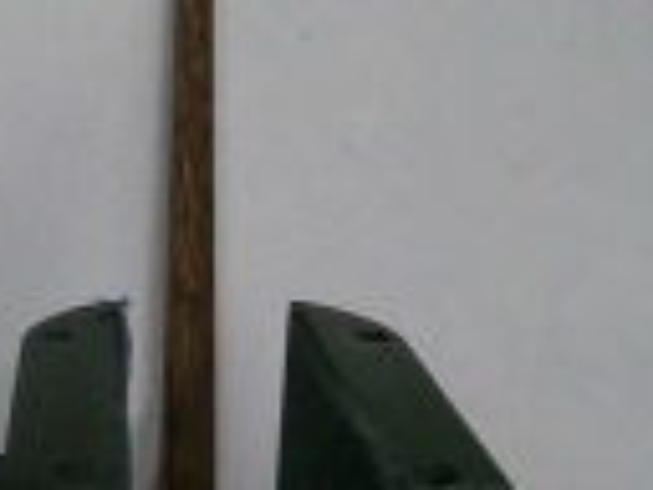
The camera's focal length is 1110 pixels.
Operator: Along the viewing direction, how far away is the spot at [451, 364]? Roughly is fine. Tell me briefly.
Robot: Its depth is about 14 centimeters.
Operator: In this picture, how far from the camera is the dark wooden chopstick at pixel [191, 99]? Roughly is fine. Tell me briefly.
Robot: 16 centimeters or so.
Operator: Estimate depth: the spot at [267, 324]. Roughly is fine. Tell me briefly.
Robot: Somewhere near 14 centimeters.
